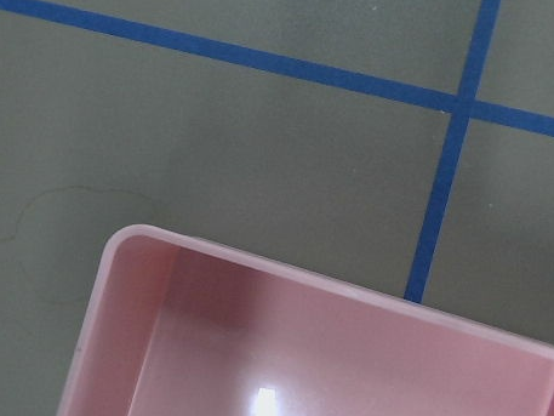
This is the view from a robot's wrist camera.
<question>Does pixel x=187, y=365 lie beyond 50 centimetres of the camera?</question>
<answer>nope</answer>
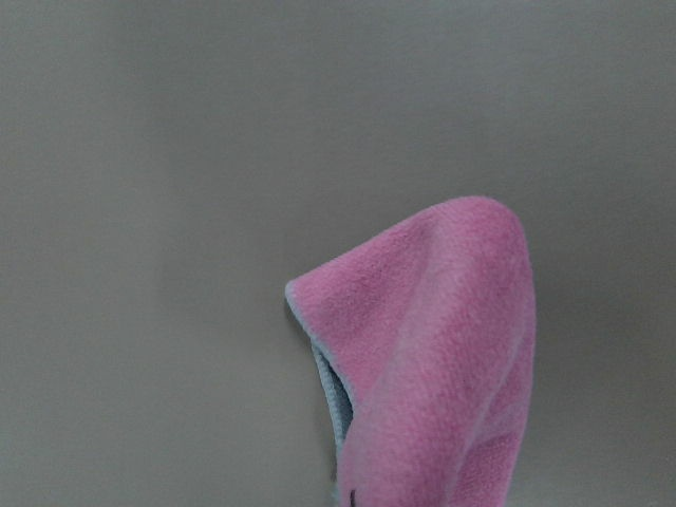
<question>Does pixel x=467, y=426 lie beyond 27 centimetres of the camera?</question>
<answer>nope</answer>
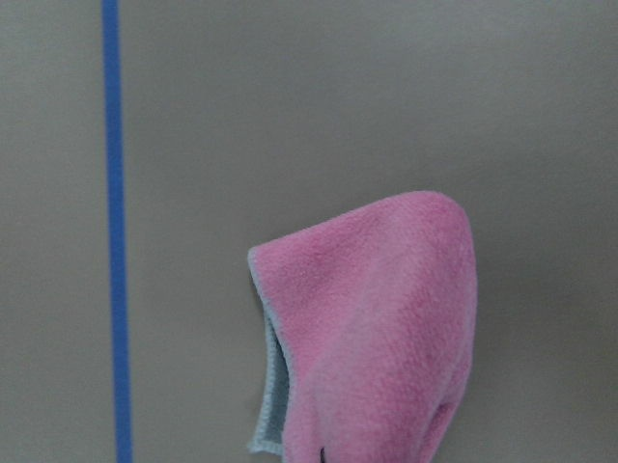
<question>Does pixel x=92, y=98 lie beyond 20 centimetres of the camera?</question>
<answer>yep</answer>
